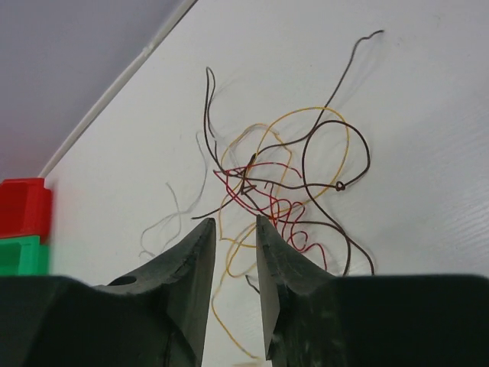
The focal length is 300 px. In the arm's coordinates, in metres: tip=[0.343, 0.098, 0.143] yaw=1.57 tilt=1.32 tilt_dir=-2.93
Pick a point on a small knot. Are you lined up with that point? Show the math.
Small knot: pixel (340, 186)
Where the gripper would land, going straight down: (335, 251)
Gap right in the picture ≈ 0.011 m
Gap up in the picture ≈ 0.051 m
Picture right, in the arm's axes = (cos(yaw), sin(yaw)) = (cos(1.57), sin(1.57)) = (0.001, 1.000)
Picture up, in the arm's axes = (-sin(yaw), cos(yaw)) = (-1.000, 0.001)
Move = gap right × picture right + gap up × picture up = 0.011 × (0.001, 1.000) + 0.051 × (-1.000, 0.001) = (-0.051, 0.011) m
Goal = tip + move = (0.343, 0.098) + (-0.051, 0.011) = (0.292, 0.109) m
Distance to move = √((-0.051)² + 0.011²) = 0.052 m
Lined up (within 0.02 m)? 0.052 ≥ 0.02, so no
